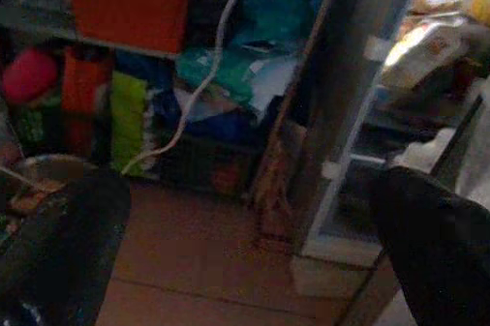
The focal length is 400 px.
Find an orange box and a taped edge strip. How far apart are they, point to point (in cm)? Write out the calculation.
Orange box: pixel (113, 8), depth: about 81.2 cm
Taped edge strip: pixel (376, 46), depth: about 65.8 cm
Difference across the image: about 49.6 cm
Depth difference = 81.2 - 65.8 = 15.4 cm
Total distance = sqrt(difference across the image^2 + depth difference^2) = sqrt(49.6^2 + 15.4^2) = 51.9 cm
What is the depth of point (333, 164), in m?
0.807
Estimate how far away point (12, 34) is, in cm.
94.2
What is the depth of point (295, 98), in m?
0.940
